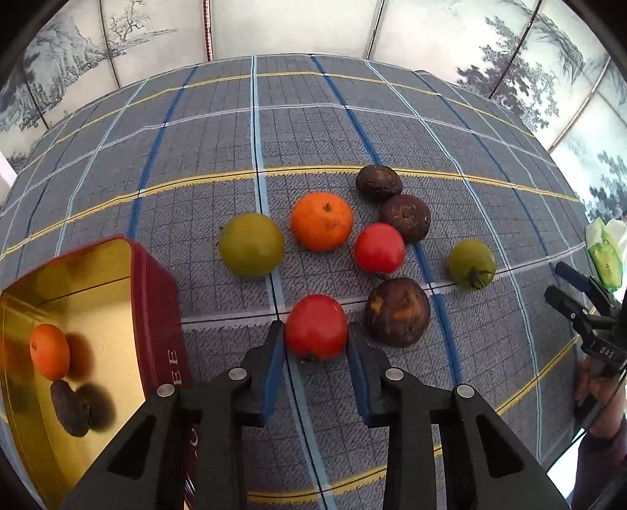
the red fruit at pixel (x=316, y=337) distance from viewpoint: 4 inches
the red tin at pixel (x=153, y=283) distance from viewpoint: 4 inches
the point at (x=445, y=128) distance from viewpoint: 10 inches
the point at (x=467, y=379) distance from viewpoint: 5 inches
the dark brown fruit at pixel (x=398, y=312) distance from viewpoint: 5 inches
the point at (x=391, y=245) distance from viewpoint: 5 inches
